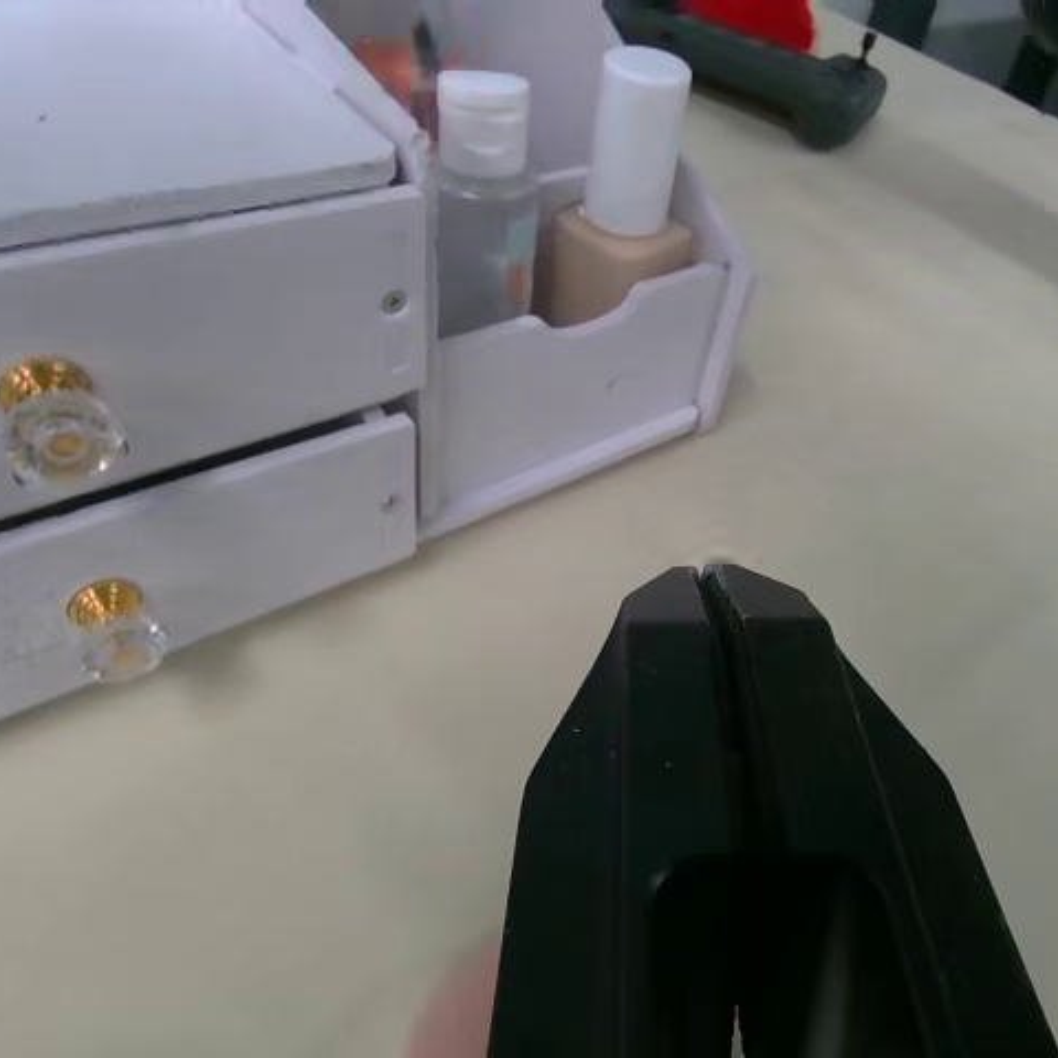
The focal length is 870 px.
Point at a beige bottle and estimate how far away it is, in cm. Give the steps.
Position in the image: (618, 241)
Edge pixels: (617, 49), (617, 305)
Size in the image = 305 - 49 = 256 px
Real size ≈ 7.1 cm
Depth = focal length × real size / size in the image = 870 × 7.1 / 256 = 24.1 cm
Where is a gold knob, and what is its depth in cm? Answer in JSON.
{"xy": [124, 640], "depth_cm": 20.1}
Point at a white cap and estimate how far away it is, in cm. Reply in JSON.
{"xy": [644, 93], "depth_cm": 24.0}
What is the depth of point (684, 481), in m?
0.304
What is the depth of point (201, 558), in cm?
20.3
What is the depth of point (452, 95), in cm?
22.3
